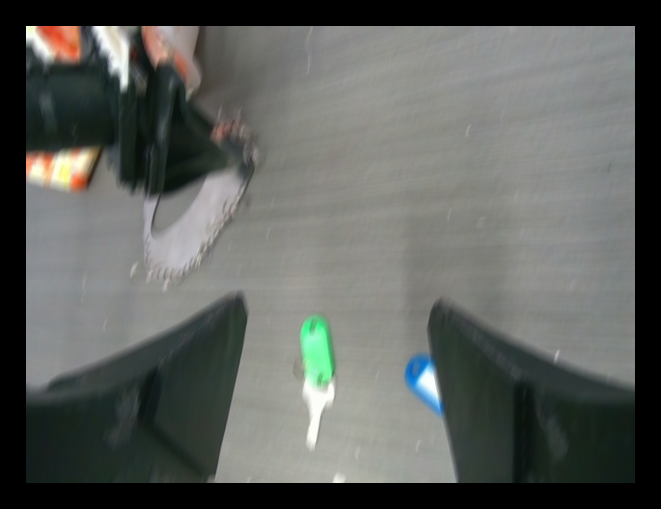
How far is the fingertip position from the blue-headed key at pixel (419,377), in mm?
142 millimeters

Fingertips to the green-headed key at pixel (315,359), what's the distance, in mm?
166 millimeters

